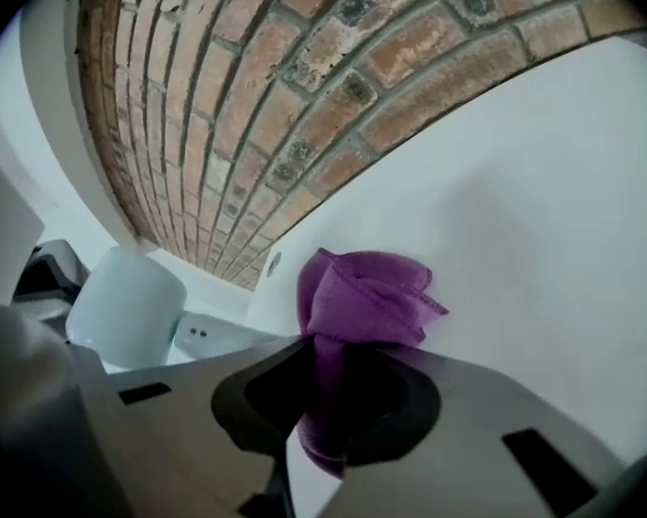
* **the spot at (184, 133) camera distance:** 22.5 cm
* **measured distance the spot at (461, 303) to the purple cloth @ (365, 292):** 6.7 cm
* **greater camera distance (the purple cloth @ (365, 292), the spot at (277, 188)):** the spot at (277, 188)
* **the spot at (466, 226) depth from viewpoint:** 10.5 cm
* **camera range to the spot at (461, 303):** 9.4 cm
